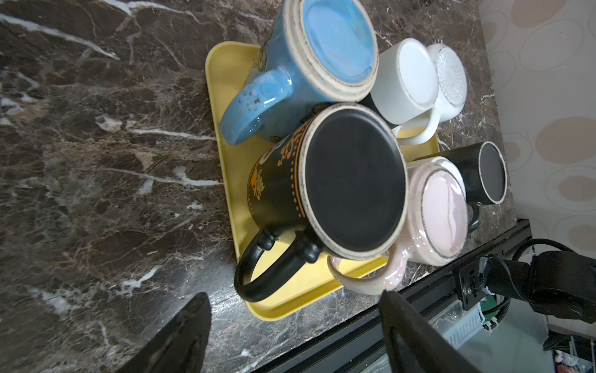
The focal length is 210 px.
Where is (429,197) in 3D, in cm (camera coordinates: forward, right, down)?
(17.4, 11.2, 0.8)

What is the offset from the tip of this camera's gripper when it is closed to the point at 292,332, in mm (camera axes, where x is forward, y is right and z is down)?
(136, -3, 99)

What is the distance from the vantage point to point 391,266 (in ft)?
0.583

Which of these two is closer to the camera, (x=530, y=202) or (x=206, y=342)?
(x=206, y=342)

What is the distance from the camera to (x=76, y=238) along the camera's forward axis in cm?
15.8

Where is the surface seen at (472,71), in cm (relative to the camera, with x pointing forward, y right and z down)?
(51.2, 43.6, -26.5)

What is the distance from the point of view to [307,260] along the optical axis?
13.8cm

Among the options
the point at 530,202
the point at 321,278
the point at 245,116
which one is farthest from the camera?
the point at 530,202

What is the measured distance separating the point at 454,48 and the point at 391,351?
0.628 metres

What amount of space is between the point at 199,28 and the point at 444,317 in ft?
1.707

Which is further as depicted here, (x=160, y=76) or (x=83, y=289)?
(x=160, y=76)

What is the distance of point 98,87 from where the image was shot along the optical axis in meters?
0.173

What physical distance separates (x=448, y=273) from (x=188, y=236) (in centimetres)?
43.0

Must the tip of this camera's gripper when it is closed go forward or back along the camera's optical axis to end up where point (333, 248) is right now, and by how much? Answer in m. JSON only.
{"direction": "forward", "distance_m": 0.040}

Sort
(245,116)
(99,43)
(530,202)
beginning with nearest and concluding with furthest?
(245,116) → (99,43) → (530,202)

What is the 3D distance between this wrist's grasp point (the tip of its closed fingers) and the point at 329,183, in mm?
72

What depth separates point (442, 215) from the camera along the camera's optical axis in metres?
0.180

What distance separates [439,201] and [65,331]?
30.4cm

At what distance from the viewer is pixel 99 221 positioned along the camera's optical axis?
0.542ft

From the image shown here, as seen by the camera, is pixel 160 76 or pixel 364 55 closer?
pixel 364 55

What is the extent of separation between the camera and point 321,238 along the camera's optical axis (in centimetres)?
13.1

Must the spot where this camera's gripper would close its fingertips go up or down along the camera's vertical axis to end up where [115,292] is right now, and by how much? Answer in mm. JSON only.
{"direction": "down", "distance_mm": 27}

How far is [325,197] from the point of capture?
0.442ft

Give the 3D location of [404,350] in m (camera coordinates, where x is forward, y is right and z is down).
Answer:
(0.078, 0.041, 0.057)

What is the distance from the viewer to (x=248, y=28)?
242mm

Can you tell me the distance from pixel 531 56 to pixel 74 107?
92.1 cm

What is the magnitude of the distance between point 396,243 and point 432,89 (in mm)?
156
